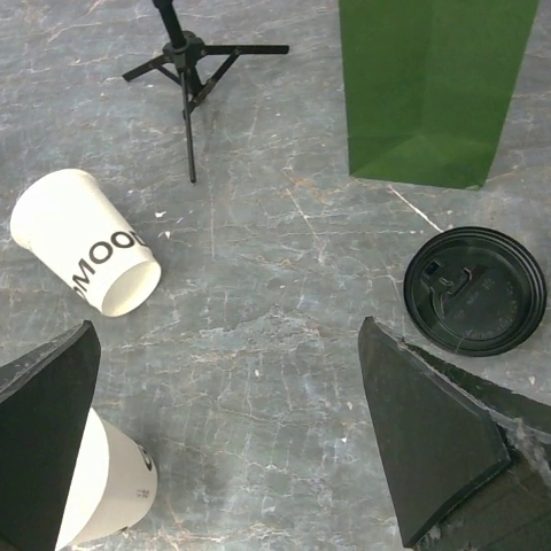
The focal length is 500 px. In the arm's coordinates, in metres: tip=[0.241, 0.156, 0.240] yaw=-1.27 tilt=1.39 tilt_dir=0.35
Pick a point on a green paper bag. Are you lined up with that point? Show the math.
Green paper bag: pixel (433, 51)
Going straight down, the gripper lands at: (309, 452)
Gap right in the image ~ 0.108 m
Gap up in the image ~ 0.218 m
Image right, in the arm's axes = (cos(yaw), sin(yaw)) = (cos(-1.27), sin(-1.27)) = (0.296, -0.955)
Image up, in the arm's axes = (-sin(yaw), cos(yaw)) = (0.955, 0.296)
Move = gap right * image right + gap up * image up = 0.108 * (0.296, -0.955) + 0.218 * (0.955, 0.296) = (0.240, -0.039) m
Target = tip + move = (0.241, 0.156) + (0.240, -0.039) = (0.481, 0.117) m
Distance to move = sqrt(0.240**2 + (-0.039)**2) = 0.243 m
Lined up (within 0.02 m)? 0.243 >= 0.02, so no
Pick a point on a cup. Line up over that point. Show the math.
Cup: pixel (68, 226)
Going straight down, the gripper lands at: (309, 452)
Gap right in the image ~ -0.170 m
Gap up in the image ~ 0.164 m
Image right, in the arm's axes = (cos(yaw), sin(yaw)) = (cos(-1.27), sin(-1.27)) = (0.296, -0.955)
Image up, in the arm's axes = (-sin(yaw), cos(yaw)) = (0.955, 0.296)
Move = gap right * image right + gap up * image up = -0.170 * (0.296, -0.955) + 0.164 * (0.955, 0.296) = (0.106, 0.211) m
Target = tip + move = (0.241, 0.156) + (0.106, 0.211) = (0.347, 0.367) m
Distance to move = sqrt(0.106**2 + 0.211**2) = 0.236 m
Lined up before moving (within 0.02 m)? 0.236 >= 0.02, so no
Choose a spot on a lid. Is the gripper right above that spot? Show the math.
Lid: pixel (473, 274)
Going straight down, the gripper lands at: (309, 452)
Gap right in the image ~ 0.129 m
Gap up in the image ~ 0.114 m
Image right, in the arm's axes = (cos(yaw), sin(yaw)) = (cos(-1.27), sin(-1.27)) = (0.296, -0.955)
Image up, in the arm's axes = (-sin(yaw), cos(yaw)) = (0.955, 0.296)
Move = gap right * image right + gap up * image up = 0.129 * (0.296, -0.955) + 0.114 * (0.955, 0.296) = (0.147, -0.089) m
Target = tip + move = (0.241, 0.156) + (0.147, -0.089) = (0.388, 0.067) m
Distance to move = sqrt(0.147**2 + (-0.089)**2) = 0.172 m
Lined up (within 0.02 m)? 0.172 >= 0.02, so no
